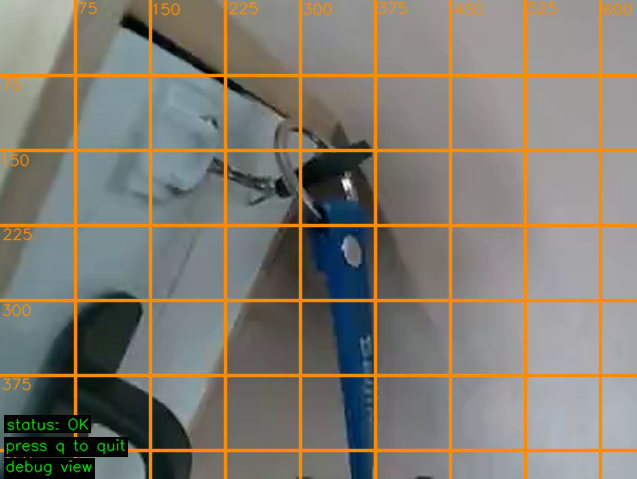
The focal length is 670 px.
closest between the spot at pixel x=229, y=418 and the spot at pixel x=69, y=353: the spot at pixel x=69, y=353
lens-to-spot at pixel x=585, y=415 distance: 288 mm
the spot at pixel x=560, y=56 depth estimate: 286 mm
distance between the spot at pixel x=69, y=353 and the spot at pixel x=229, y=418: 179 mm
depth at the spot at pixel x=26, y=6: 106 mm
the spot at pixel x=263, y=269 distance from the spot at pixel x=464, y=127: 109 mm
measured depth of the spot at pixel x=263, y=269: 303 mm
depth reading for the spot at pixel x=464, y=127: 295 mm
